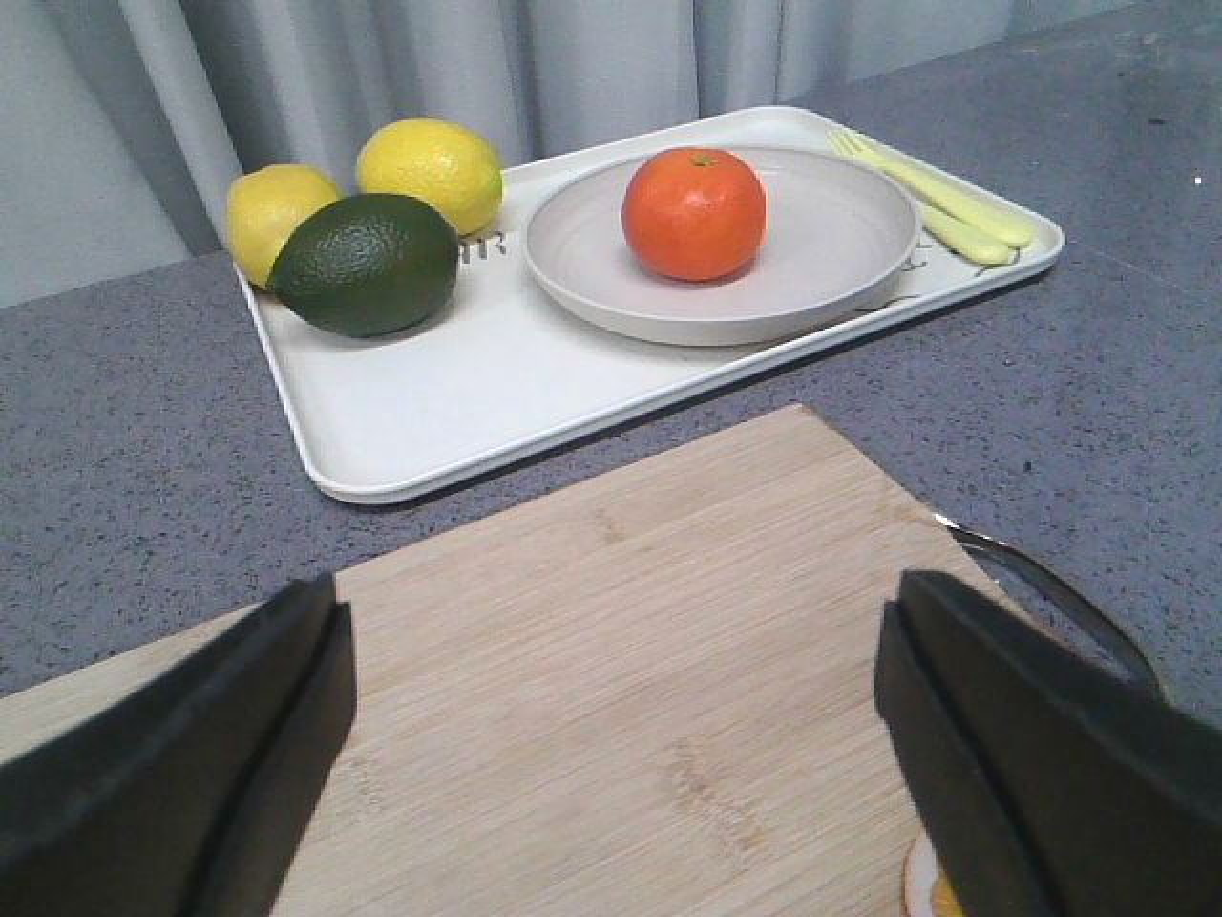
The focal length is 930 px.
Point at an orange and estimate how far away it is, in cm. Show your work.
Pixel: (694, 214)
Endpoints: (621, 213), (764, 213)
Apparent size = 764 - 621 = 143 px
Real size ≈ 6.9 cm
Depth = focal length · real size / apparent size = 930 · 6.9 / 143 = 44.9 cm
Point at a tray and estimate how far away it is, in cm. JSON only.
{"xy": [396, 419], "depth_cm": 40.3}
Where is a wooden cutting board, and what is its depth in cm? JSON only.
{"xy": [617, 717], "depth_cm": 26.0}
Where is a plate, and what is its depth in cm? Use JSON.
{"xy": [842, 234], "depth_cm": 50.8}
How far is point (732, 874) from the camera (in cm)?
22.3
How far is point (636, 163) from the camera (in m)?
0.56
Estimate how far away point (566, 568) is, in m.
0.31
